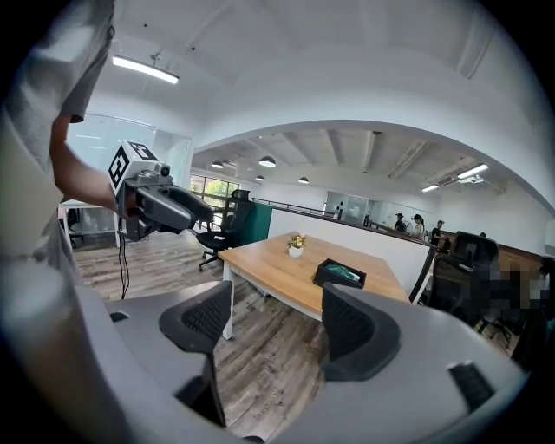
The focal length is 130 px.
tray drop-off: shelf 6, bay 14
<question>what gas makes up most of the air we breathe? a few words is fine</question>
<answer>mostly nitrogen</answer>
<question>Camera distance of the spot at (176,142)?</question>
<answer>About 3.24 meters</answer>
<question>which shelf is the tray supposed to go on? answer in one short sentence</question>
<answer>it should go on shelf 6.</answer>
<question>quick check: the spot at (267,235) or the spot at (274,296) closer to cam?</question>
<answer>The spot at (274,296)</answer>
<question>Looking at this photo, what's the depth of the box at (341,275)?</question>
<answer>About 0.50 meters</answer>
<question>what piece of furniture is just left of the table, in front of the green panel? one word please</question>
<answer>chair</answer>
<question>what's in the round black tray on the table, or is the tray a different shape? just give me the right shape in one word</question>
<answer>rectangular</answer>
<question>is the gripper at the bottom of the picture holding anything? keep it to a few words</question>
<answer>no, it's empty</answer>
